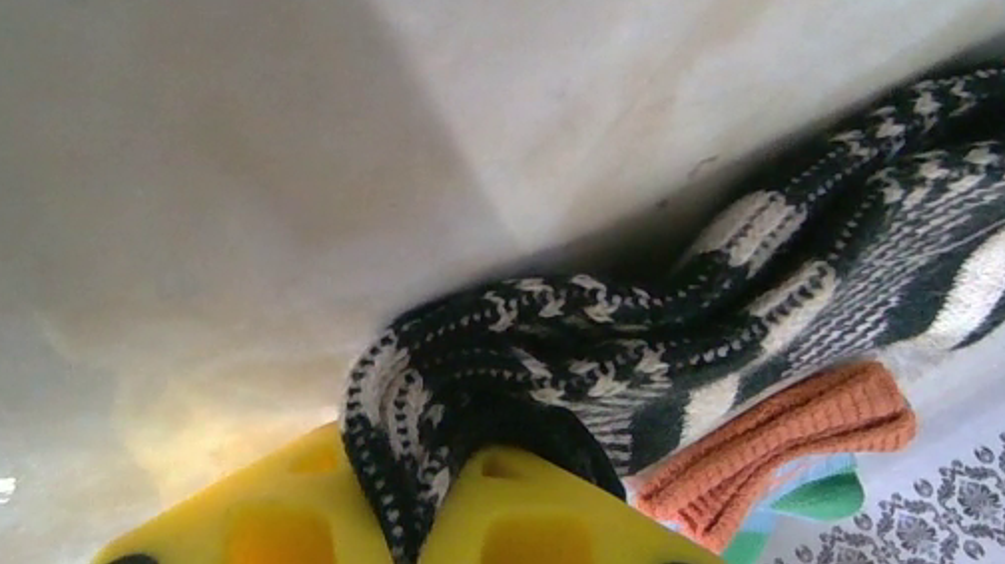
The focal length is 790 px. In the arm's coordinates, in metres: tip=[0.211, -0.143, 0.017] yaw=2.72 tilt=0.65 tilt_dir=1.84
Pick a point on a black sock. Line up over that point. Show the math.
Black sock: at (573, 361)
Spot straight below the gripper: (380, 418)
Gap right in the image ≈ 0.020 m
Gap up in the image ≈ 0.017 m
Image right, in the arm's axes = (cos(yaw), sin(yaw)) = (cos(2.72), sin(2.72)) = (-0.912, 0.409)
Image up, in the arm's axes = (-sin(yaw), cos(yaw)) = (-0.409, -0.912)
Move = gap right × image right + gap up × image up = 0.020 × (-0.912, 0.409) + 0.017 × (-0.409, -0.912) = (-0.025, -0.007) m
New position = tip + move = (0.211, -0.143) + (-0.025, -0.007) = (0.186, -0.150) m
Length of the move = √((-0.025)² + (-0.007)²) = 0.026 m
Already lined up (within 0.02 m)? 0.026 ≥ 0.02, so no
